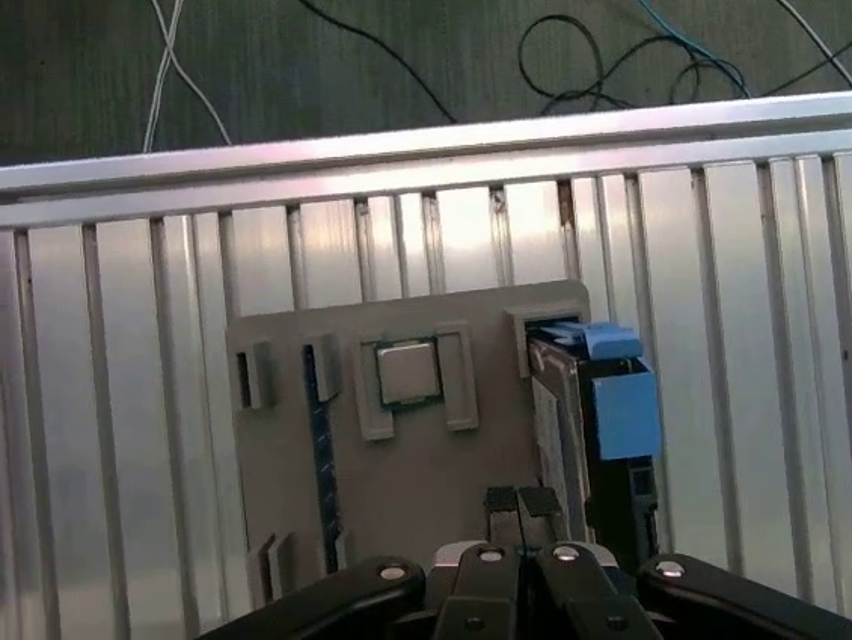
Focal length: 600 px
A gripper closing on the small square silver chip at (407, 372) needs an opening of about 0.031 m.
The camera sees the small square silver chip at (407, 372) at a depth of 0.331 m.
